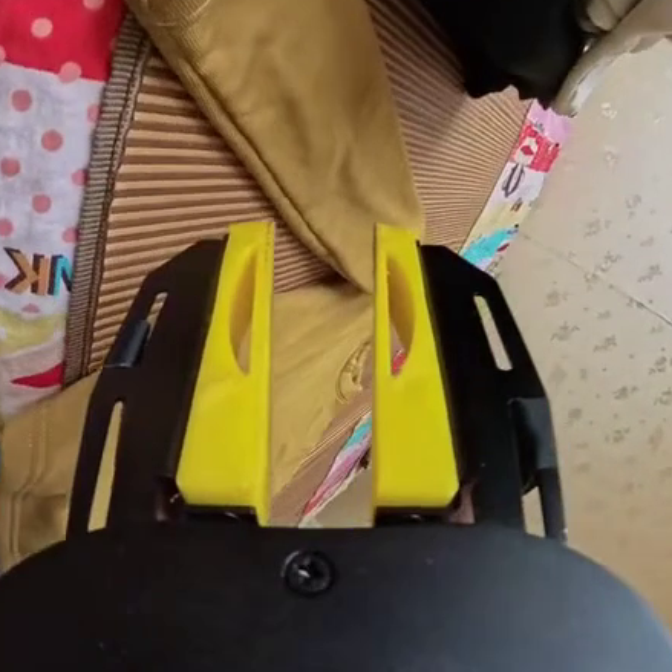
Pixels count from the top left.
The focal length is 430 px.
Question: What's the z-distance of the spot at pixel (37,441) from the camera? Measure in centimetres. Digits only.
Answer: 27.1

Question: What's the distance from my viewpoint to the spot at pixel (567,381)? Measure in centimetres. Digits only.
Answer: 158.3

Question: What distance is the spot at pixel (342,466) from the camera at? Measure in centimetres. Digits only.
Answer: 137.1

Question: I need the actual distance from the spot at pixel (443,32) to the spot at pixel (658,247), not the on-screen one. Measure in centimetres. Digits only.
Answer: 132.1

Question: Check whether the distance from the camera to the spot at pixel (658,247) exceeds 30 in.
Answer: Yes

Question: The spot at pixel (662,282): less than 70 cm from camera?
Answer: No

